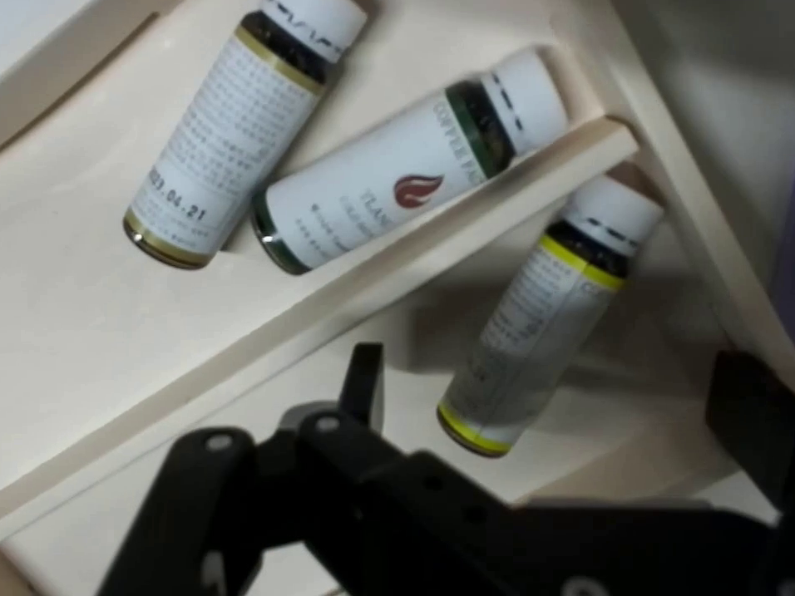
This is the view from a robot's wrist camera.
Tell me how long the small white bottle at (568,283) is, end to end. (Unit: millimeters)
77 mm.
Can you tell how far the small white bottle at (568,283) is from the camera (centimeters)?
14 cm.
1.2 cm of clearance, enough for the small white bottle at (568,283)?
No.
